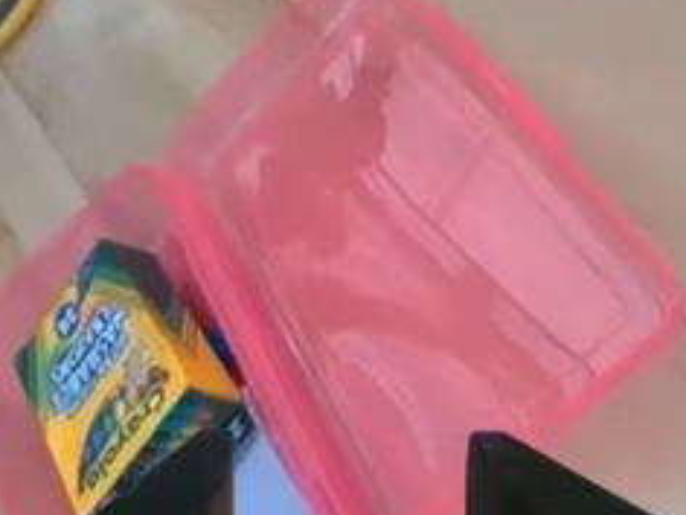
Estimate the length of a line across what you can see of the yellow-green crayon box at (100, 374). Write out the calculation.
Physical size ≈ 7.8 cm
Edge pixels: (35, 419), (189, 315)
Size in pixels = sqrt((189 - 35)^2 + (419 - 315)^2) = 186 px
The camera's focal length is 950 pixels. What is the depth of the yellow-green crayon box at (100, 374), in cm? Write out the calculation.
Depth = focal length * physical size / size in pixels = 950 * 7.8 / 186 = 39.8 cm
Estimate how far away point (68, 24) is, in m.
0.562
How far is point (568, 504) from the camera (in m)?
0.084
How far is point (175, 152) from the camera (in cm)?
44.2
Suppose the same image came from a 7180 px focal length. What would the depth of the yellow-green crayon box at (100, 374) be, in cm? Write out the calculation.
Depth = focal length * physical size / size in pixels = 7180 * 7.8 / 186 = 301.1 cm
